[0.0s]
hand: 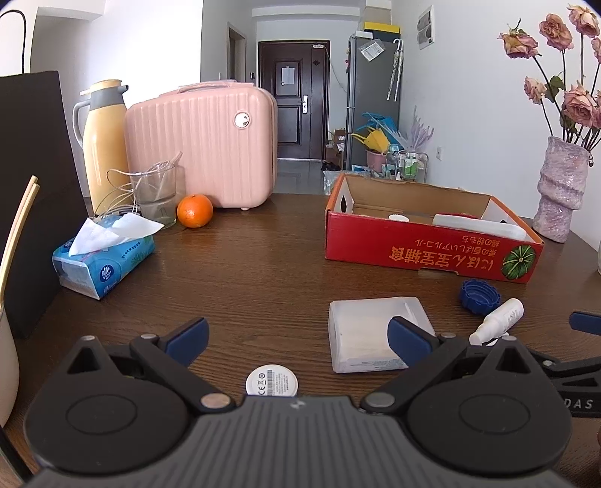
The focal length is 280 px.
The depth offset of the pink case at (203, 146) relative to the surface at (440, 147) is -118.5 centimetres.
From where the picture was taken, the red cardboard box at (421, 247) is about 33.6 centimetres away.
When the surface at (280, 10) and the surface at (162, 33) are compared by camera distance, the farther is the surface at (280, 10).
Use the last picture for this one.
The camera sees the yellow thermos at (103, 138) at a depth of 46.1 centimetres.
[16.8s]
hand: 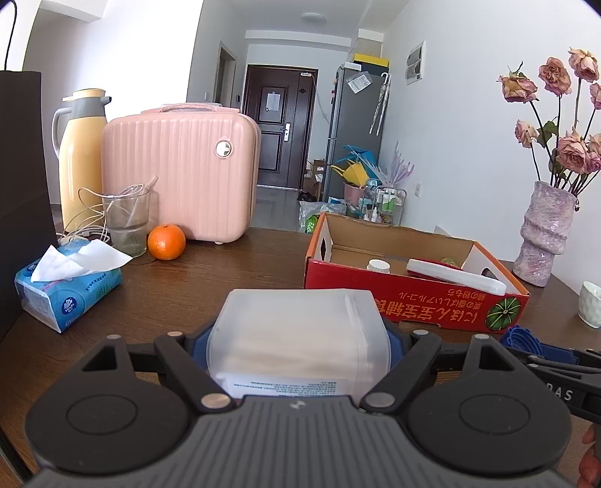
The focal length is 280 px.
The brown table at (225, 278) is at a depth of 39.7 centimetres.
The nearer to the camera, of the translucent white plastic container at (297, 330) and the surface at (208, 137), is the translucent white plastic container at (297, 330).
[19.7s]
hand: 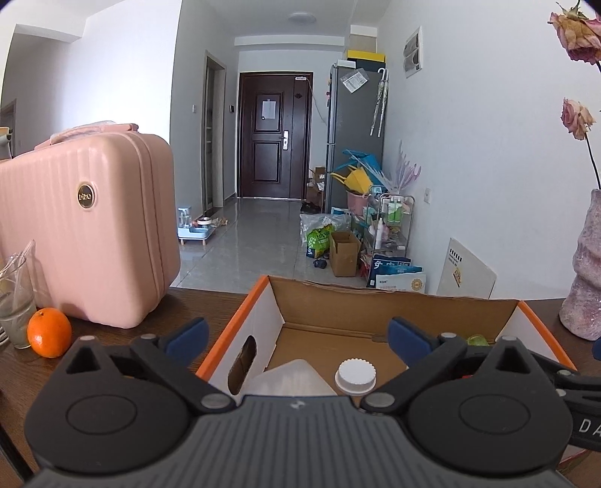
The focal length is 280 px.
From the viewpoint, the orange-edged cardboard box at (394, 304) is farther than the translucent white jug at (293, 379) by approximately 9.3 centimetres.
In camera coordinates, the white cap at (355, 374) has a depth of 24.7 centimetres.
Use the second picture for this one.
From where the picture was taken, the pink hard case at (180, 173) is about 43.1 centimetres away.
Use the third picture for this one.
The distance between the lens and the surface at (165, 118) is 210.5 centimetres.
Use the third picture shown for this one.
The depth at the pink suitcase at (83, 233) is 23.4 centimetres.
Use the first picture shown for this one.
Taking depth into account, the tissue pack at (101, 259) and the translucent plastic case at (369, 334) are 31.1 centimetres apart.
